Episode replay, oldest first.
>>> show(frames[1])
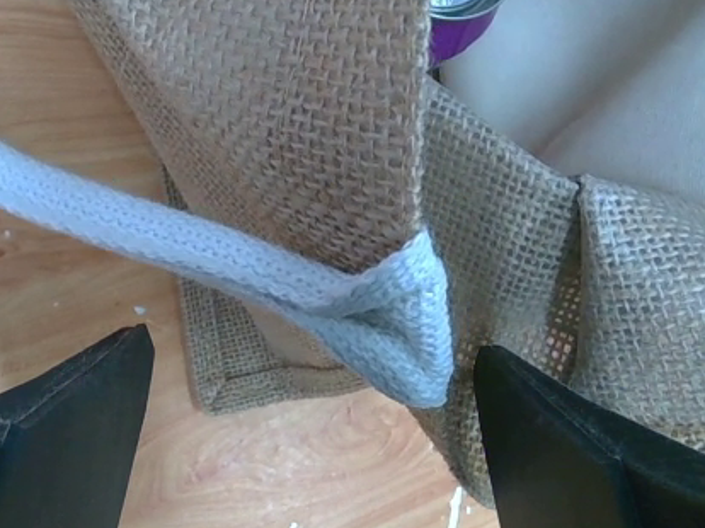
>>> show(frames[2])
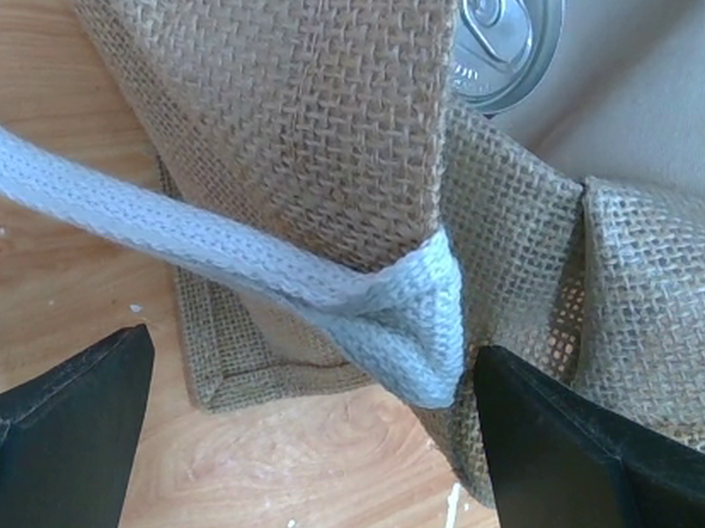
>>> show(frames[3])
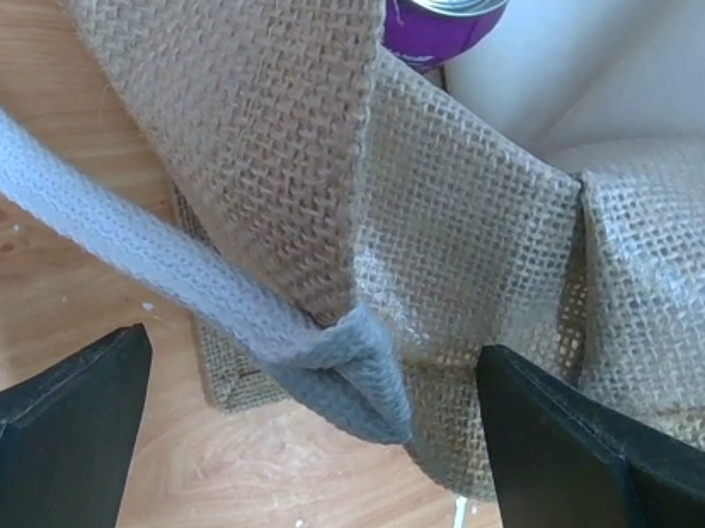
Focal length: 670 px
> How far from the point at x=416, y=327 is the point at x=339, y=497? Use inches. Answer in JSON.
{"estimate_in": 5.7}
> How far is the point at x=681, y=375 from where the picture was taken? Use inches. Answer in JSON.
{"estimate_in": 4.9}
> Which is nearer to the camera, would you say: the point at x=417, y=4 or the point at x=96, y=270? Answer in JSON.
{"estimate": "point at x=417, y=4"}
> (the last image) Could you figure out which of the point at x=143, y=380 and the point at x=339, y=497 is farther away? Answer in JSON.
{"estimate": "point at x=339, y=497"}
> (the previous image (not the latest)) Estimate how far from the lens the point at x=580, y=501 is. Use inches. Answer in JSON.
{"estimate_in": 3.6}
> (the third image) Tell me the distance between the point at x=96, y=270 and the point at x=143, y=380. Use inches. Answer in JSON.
{"estimate_in": 3.7}
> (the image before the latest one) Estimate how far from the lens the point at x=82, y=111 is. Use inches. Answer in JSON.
{"estimate_in": 9.0}
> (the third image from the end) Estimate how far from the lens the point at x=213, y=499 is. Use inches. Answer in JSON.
{"estimate_in": 9.5}
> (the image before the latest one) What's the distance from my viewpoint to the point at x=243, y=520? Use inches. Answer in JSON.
{"estimate_in": 9.7}
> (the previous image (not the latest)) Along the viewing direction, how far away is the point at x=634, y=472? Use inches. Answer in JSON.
{"estimate_in": 3.2}
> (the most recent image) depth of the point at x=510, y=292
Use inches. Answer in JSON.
{"estimate_in": 5.2}
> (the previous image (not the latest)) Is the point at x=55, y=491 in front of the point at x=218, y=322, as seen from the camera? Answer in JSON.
{"estimate": true}
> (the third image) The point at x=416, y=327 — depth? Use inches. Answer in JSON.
{"estimate_in": 5.6}
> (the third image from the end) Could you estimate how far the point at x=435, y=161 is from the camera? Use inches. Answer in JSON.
{"estimate_in": 5.0}
